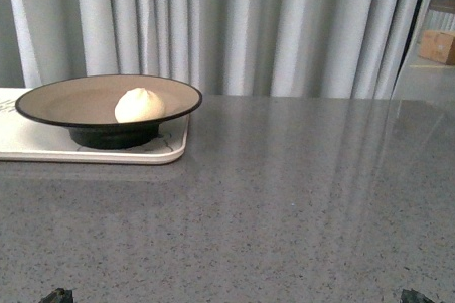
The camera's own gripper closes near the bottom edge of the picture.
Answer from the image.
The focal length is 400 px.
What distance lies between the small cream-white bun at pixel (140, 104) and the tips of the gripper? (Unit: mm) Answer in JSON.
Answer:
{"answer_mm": 378}
